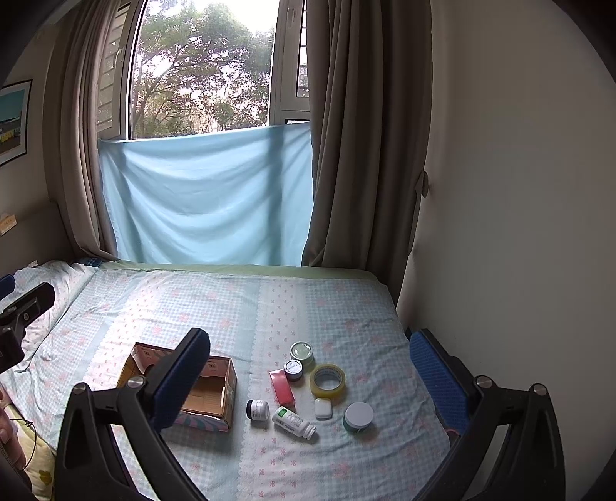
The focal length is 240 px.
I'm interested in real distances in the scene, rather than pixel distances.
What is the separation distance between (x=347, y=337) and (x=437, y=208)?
1.952ft

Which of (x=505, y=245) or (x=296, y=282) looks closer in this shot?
(x=505, y=245)

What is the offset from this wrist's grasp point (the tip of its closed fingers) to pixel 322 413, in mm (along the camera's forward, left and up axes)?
(391, -33, -349)

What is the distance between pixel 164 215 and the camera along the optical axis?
1.133 meters

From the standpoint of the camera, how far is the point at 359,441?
0.453m

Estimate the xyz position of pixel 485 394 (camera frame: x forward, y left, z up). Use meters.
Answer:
(0.057, -0.063, -0.047)

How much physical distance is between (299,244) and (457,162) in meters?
0.888

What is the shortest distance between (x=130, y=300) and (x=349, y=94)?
3.952ft

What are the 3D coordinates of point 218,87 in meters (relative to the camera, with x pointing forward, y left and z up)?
(0.876, 0.450, 0.877)

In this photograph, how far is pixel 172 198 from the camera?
109.1 centimetres

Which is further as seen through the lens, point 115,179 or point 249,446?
point 115,179

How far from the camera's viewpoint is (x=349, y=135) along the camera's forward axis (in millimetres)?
774

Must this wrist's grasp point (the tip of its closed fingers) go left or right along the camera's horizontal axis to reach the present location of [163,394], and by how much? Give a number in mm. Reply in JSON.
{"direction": "left", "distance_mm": 54}

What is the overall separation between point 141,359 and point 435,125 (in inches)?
52.59

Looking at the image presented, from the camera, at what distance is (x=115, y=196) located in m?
1.042

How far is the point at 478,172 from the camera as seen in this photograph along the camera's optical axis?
1.837 ft

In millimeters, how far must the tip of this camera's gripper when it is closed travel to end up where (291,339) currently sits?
646

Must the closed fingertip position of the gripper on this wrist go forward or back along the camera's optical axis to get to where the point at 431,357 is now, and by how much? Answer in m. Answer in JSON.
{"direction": "back", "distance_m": 0.040}

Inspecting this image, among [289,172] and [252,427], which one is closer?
[252,427]

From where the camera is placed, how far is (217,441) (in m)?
0.432

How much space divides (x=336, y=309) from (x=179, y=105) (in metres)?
1.266

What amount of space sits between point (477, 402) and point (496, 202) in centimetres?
69.0

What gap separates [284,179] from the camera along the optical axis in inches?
43.21

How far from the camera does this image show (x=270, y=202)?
3.792ft

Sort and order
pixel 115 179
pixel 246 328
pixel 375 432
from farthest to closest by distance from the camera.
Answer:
1. pixel 115 179
2. pixel 246 328
3. pixel 375 432

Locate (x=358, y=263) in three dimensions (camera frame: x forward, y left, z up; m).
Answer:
(1.123, -0.236, 0.003)

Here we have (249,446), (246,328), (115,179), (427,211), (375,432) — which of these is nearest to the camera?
(249,446)
